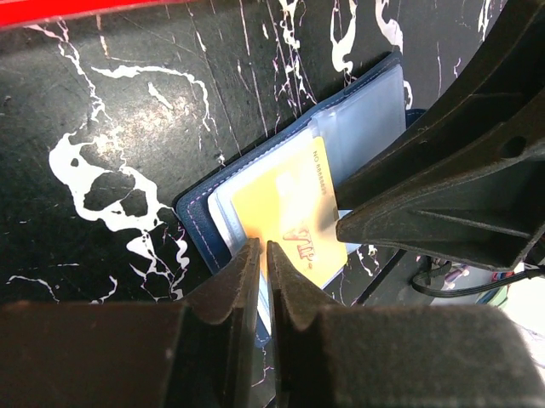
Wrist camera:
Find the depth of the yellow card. 6.2 in.
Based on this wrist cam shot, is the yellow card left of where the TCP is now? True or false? False.
